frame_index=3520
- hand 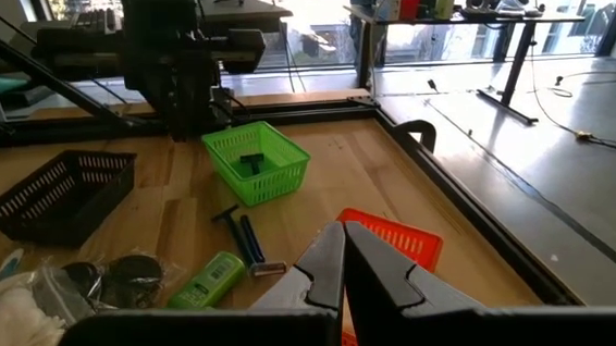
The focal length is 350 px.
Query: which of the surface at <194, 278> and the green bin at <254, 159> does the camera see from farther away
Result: green bin at <254, 159>
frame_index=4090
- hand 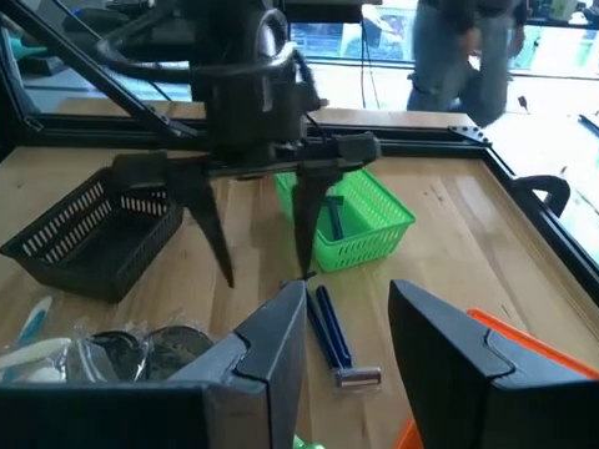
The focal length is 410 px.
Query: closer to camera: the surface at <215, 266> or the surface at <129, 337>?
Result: surface at <129, 337>
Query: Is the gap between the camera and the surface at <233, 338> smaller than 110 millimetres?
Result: yes
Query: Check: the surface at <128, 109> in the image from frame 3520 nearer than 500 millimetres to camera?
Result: no
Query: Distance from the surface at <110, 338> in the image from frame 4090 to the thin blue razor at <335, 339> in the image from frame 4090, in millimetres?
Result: 187
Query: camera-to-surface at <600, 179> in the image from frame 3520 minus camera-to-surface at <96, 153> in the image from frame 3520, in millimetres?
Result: 1609
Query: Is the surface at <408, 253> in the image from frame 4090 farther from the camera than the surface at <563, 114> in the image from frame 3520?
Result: no
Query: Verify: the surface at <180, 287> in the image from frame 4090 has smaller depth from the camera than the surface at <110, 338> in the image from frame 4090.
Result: no
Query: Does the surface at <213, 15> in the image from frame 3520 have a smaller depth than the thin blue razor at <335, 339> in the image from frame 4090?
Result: no
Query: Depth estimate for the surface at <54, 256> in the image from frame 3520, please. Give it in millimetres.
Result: 411
